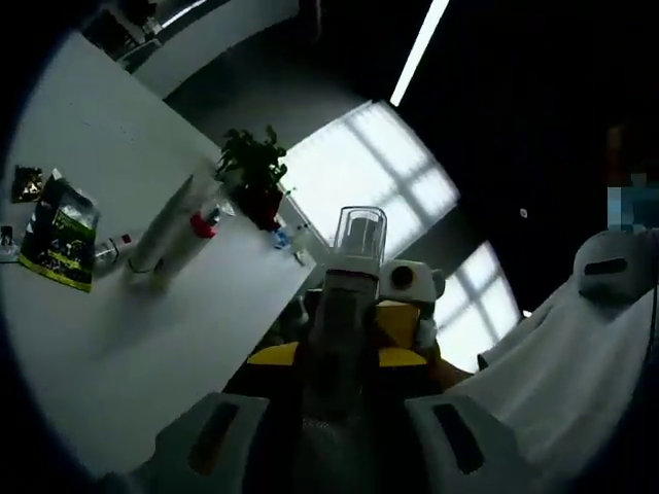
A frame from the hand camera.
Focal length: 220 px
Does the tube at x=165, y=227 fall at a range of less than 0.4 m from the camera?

yes

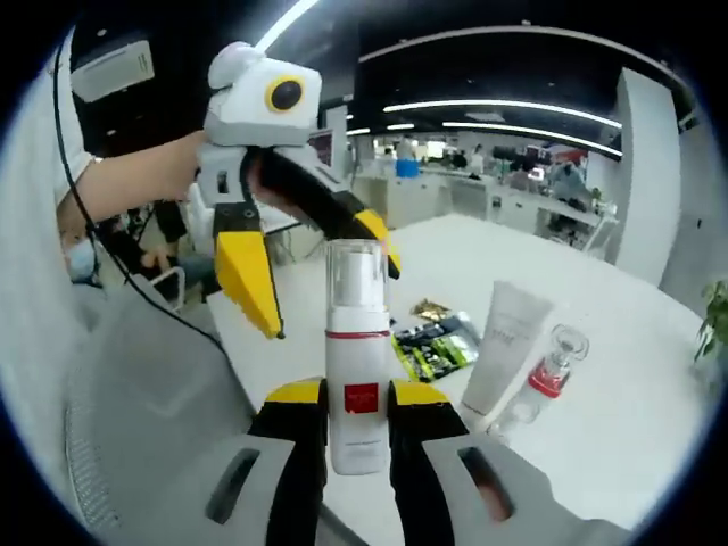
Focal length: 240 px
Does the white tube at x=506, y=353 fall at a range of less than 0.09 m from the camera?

no

